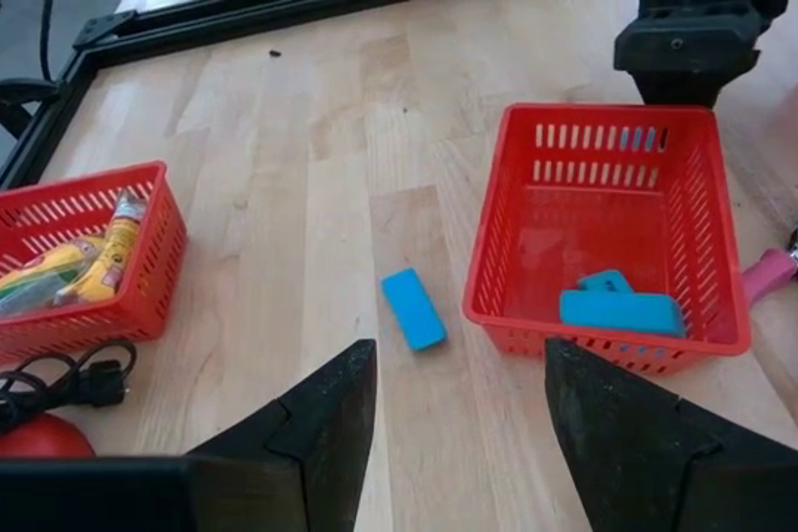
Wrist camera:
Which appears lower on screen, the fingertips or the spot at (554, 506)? the spot at (554, 506)
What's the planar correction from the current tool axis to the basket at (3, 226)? left: 29.9 cm, down: 2.8 cm
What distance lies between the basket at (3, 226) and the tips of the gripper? 37.6 cm
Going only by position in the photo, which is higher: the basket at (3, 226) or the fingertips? the basket at (3, 226)
